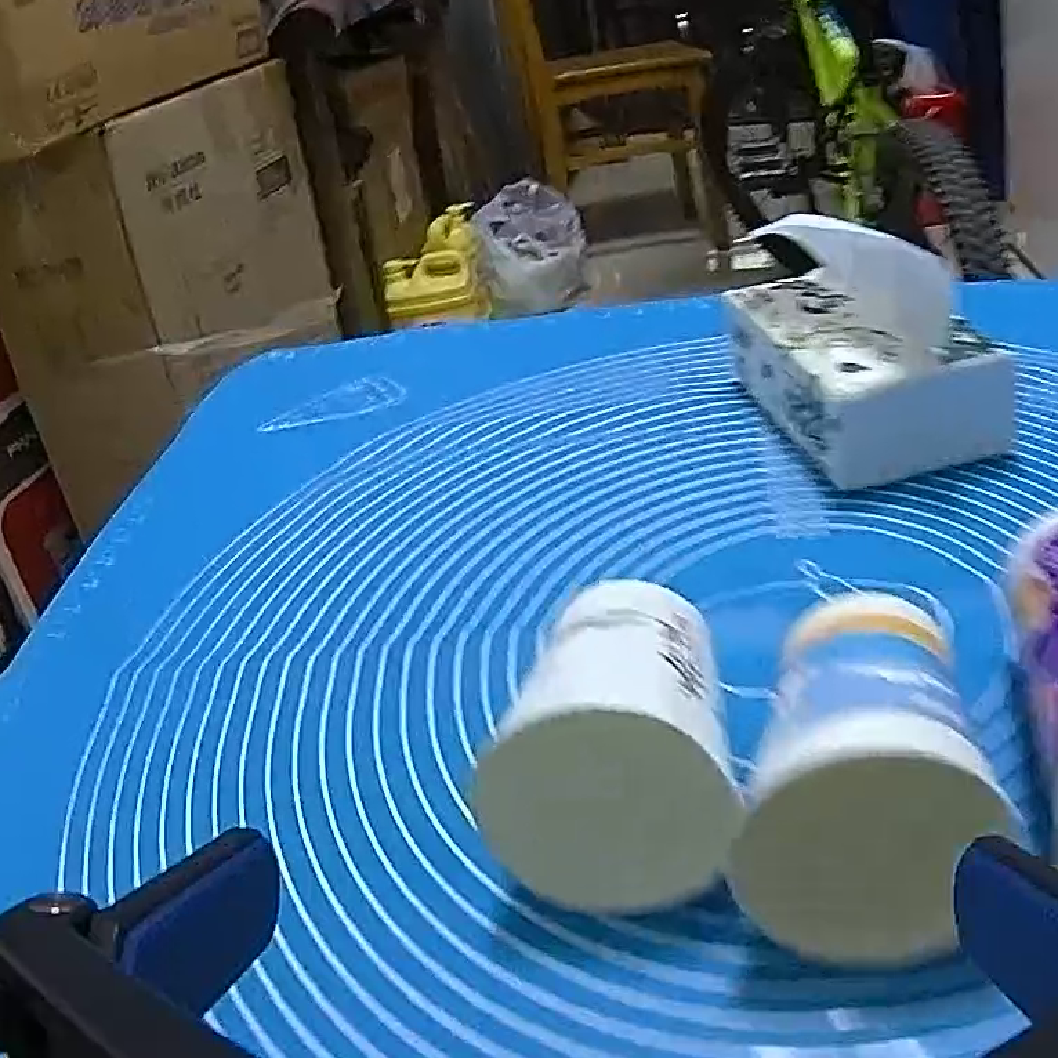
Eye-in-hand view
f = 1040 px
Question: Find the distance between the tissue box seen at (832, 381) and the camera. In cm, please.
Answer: It's roughly 40.4 cm from the lens.

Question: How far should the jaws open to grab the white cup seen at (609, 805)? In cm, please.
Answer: About 6.2 cm.

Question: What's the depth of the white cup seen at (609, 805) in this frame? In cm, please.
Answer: Maybe 24.8 cm.

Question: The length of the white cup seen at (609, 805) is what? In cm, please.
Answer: close to 8.8 cm

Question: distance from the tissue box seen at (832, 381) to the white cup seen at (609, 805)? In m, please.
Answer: Estimated: 0.225 m.

